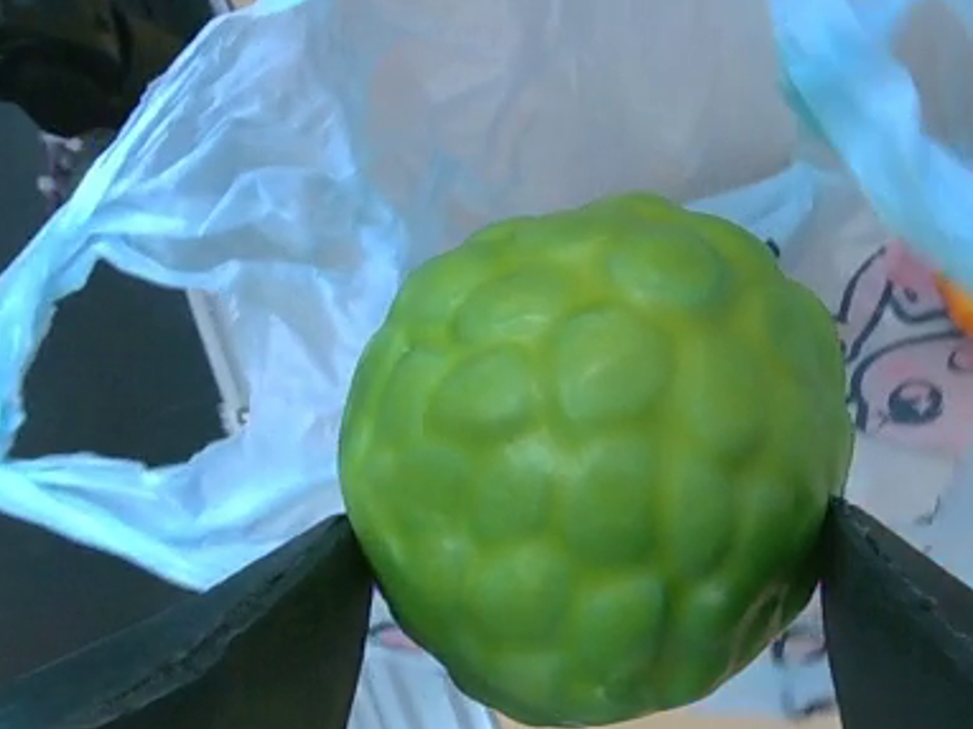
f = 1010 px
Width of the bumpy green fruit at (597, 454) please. about 69 mm
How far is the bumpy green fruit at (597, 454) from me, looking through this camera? about 118 mm
